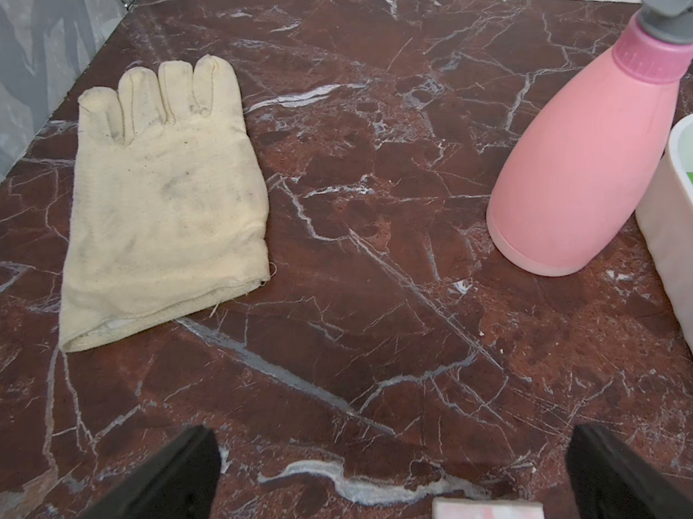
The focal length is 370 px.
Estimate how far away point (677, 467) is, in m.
0.207
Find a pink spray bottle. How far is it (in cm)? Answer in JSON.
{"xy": [583, 160], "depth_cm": 19.1}
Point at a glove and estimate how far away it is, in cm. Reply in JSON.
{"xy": [168, 252], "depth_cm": 26.2}
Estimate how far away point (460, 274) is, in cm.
26.4
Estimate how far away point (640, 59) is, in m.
0.159
